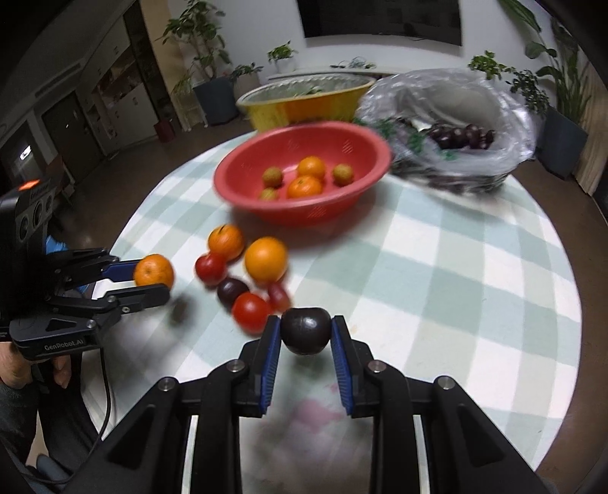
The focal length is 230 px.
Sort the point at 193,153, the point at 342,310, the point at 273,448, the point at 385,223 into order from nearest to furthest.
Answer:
the point at 273,448, the point at 342,310, the point at 385,223, the point at 193,153

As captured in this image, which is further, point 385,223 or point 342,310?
point 385,223

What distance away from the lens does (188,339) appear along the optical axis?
18.3 centimetres

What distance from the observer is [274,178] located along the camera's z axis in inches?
10.98

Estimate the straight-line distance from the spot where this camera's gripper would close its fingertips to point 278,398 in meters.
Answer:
0.064

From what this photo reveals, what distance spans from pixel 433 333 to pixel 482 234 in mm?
136

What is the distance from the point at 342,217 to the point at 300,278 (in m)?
0.084

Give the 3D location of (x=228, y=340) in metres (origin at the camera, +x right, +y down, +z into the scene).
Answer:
(-0.063, 0.063, 0.178)

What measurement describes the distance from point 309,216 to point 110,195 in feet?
8.850

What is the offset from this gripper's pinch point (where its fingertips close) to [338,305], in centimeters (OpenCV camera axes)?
(2.6, -0.3, 5.4)

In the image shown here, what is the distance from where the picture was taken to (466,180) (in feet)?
0.722

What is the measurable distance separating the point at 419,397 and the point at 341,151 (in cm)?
29.7

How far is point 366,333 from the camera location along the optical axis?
0.165 meters

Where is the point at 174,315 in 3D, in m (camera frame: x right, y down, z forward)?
(-0.128, 0.050, 0.200)

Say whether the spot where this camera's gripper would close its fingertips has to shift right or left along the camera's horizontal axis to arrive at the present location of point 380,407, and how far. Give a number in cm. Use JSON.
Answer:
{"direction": "right", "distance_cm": 2.2}

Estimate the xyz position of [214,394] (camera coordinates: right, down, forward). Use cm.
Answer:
(-2.9, 4.3, 6.4)

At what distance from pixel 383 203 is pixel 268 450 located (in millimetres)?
259

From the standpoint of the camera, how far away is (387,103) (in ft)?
0.933

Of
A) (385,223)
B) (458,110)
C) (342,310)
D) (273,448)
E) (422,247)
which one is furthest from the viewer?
(458,110)

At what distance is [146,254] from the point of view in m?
0.265

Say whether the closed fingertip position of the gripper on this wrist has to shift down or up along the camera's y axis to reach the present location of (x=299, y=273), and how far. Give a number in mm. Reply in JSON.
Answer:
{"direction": "up", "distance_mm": 28}

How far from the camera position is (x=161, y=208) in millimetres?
328

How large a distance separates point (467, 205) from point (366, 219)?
13.6 centimetres

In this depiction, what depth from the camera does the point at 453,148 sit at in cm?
25.1

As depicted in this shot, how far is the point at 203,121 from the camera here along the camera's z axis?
2278 millimetres

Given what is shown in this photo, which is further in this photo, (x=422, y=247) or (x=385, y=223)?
(x=385, y=223)
